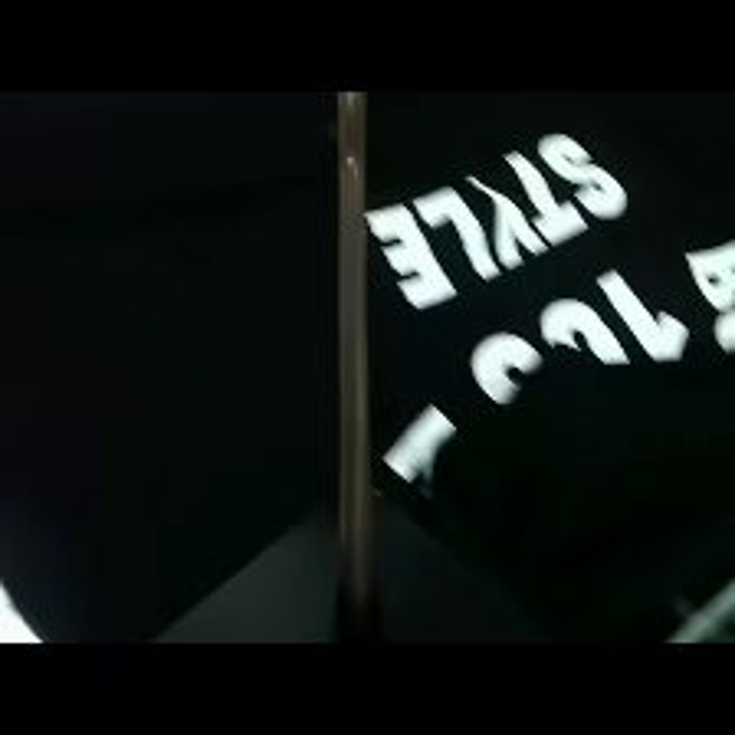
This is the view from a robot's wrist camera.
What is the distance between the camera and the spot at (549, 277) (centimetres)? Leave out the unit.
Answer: 57.0
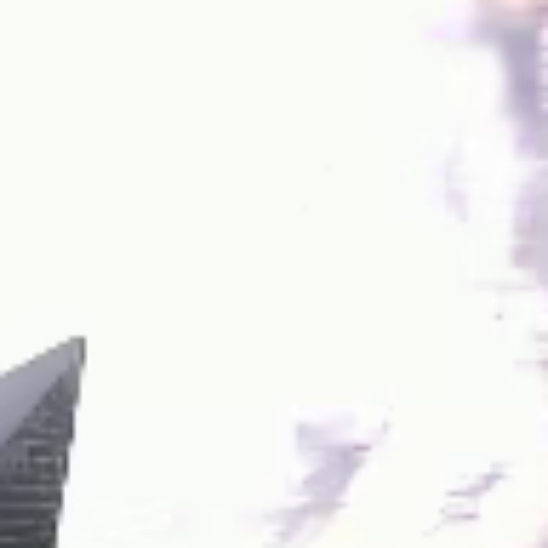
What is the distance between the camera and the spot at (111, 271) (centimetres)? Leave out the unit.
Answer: 42.8
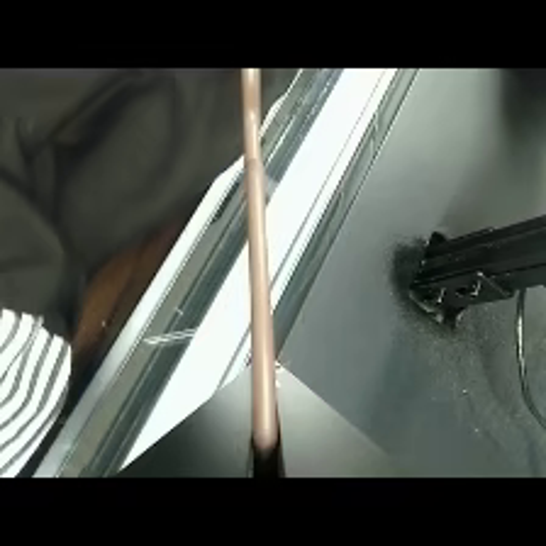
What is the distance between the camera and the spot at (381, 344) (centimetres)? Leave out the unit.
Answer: 40.1
